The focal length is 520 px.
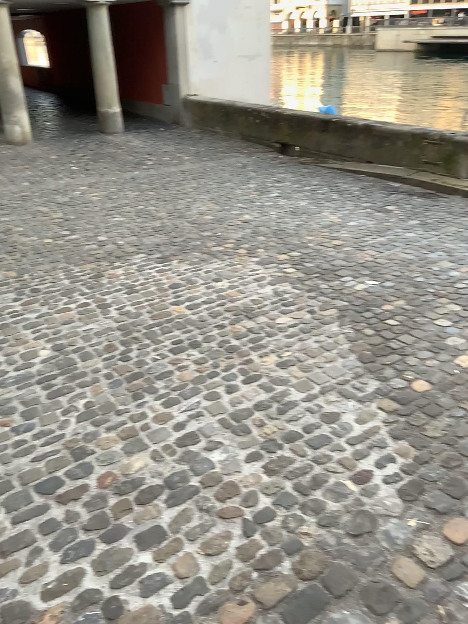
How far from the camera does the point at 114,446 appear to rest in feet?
7.11

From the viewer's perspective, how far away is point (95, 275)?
3.80 metres

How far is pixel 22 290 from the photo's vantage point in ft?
11.7

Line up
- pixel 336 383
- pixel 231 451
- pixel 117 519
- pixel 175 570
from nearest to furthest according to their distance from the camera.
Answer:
pixel 175 570 → pixel 117 519 → pixel 231 451 → pixel 336 383

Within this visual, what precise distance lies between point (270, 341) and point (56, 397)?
3.89 feet

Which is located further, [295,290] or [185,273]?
[185,273]

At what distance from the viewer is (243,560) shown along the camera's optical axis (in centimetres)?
167

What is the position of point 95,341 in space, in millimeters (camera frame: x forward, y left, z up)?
(2936, 789, -175)

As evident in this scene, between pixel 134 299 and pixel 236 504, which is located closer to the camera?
pixel 236 504

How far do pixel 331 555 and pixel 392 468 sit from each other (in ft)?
1.64

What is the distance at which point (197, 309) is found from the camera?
3.32 metres

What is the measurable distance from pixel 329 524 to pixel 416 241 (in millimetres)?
3278

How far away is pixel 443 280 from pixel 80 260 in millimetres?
2730

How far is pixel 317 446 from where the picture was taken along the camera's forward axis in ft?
7.09

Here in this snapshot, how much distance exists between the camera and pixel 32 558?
5.57 ft

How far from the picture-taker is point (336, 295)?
11.5 feet

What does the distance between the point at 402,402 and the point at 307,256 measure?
1.97 m

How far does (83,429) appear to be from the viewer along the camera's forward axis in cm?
226

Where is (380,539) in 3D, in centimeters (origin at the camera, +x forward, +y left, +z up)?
(174, -49, -76)

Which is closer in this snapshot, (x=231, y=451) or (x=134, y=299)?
(x=231, y=451)

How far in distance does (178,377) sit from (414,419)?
1.14 m

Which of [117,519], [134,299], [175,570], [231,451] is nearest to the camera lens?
[175,570]

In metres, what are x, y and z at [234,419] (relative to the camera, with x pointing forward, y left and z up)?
(2.32, 0.00, -0.49)
